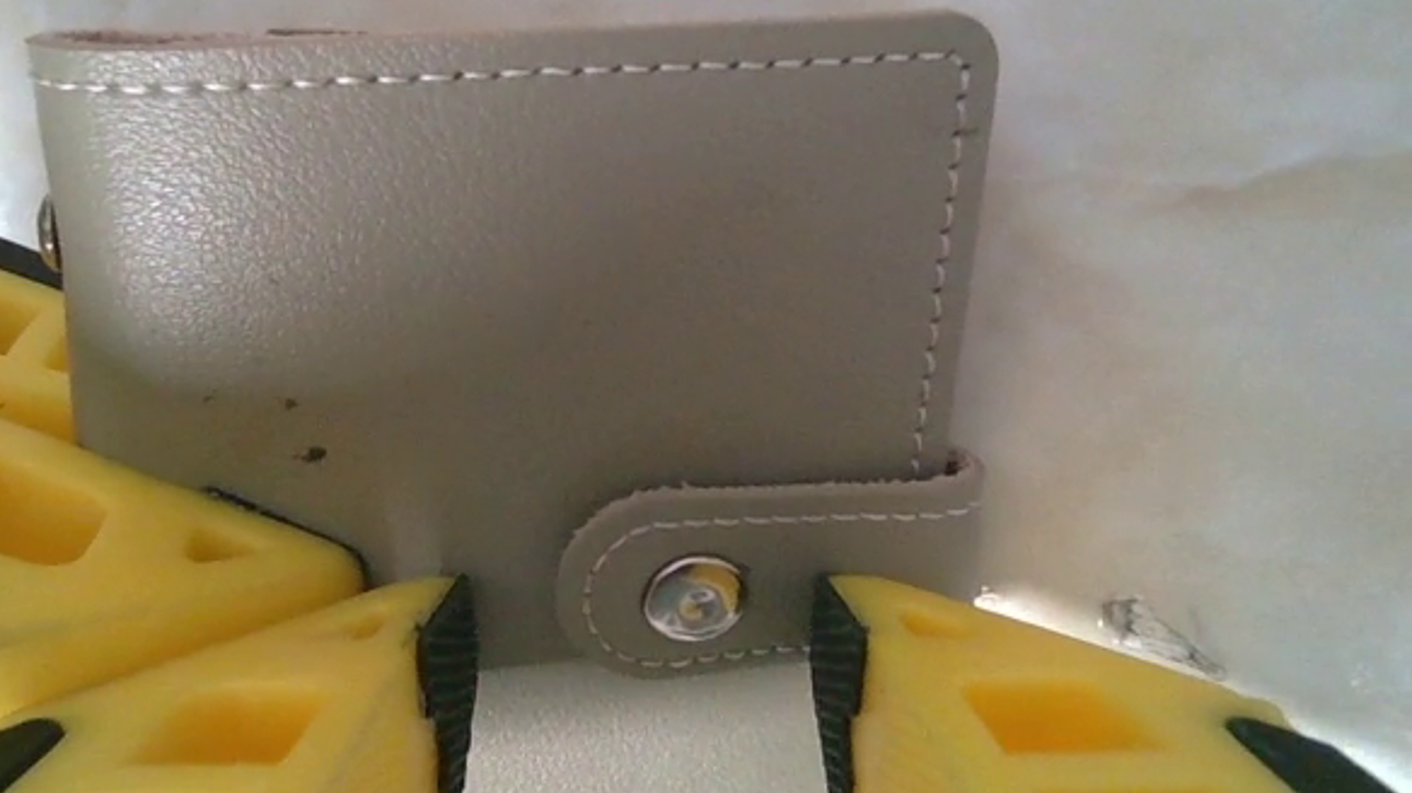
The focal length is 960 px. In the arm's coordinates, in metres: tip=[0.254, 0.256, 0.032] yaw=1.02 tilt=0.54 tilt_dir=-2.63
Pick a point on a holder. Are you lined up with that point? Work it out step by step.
Holder: pixel (521, 276)
Going straight down, the gripper lands at: (645, 623)
Error right in the picture ≈ -0.006 m
Error up in the picture ≈ 0.036 m
Picture right, in the arm's axes = (cos(yaw), sin(yaw)) = (cos(1.02), sin(1.02)) = (0.523, 0.852)
Picture up, in the arm's axes = (-sin(yaw), cos(yaw)) = (-0.852, 0.523)
Move = error right · picture right + error up · picture up = -0.006 · (0.523, 0.852) + 0.036 · (-0.852, 0.523) = (-0.034, 0.014) m
New position = tip + move = (0.254, 0.256) + (-0.034, 0.014) = (0.220, 0.270) m
Length of the move = √((-0.034)² + 0.014²) = 0.037 m
Lined up (within 0.02 m)? 0.037 ≥ 0.02, so no
